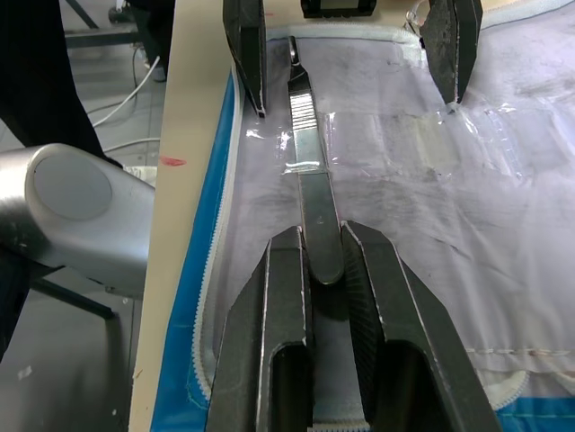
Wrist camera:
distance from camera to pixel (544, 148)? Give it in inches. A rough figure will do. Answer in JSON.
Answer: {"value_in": 5}
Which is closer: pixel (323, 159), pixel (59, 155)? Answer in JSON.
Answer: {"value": "pixel (323, 159)"}
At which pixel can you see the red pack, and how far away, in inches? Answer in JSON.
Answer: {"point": null, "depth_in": null}
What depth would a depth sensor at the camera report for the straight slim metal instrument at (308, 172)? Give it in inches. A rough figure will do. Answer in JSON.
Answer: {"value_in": 5}
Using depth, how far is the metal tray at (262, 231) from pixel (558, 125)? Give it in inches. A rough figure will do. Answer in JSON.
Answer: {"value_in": null}
